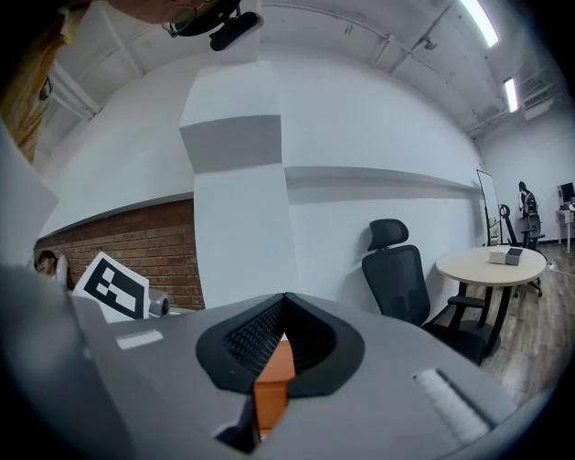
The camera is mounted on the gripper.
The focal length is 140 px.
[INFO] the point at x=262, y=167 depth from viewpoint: 56cm
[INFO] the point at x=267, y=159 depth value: 55cm
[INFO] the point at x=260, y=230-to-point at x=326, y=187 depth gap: 24cm
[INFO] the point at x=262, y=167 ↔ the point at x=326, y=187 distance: 41cm
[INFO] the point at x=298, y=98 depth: 65cm
